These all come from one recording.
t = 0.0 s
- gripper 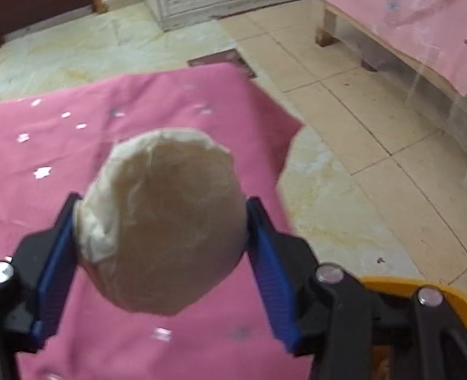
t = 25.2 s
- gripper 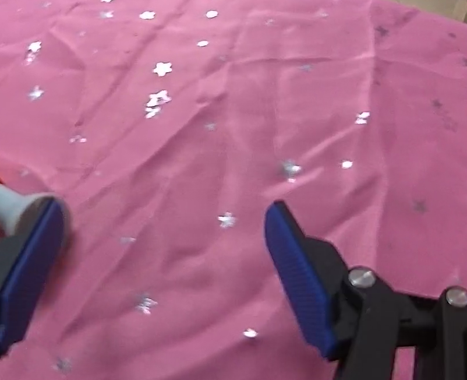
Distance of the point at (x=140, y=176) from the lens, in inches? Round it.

7 inches

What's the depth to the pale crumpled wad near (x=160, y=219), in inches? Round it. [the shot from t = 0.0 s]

4 inches

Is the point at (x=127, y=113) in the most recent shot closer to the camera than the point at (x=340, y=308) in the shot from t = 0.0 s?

Nope

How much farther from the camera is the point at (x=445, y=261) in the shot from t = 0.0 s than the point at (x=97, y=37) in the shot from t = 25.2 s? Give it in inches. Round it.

28 inches

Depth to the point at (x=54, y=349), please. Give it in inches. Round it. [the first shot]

6 inches

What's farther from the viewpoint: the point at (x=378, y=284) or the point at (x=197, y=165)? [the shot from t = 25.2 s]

The point at (x=197, y=165)

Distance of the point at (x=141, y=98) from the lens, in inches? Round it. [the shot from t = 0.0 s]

11 inches

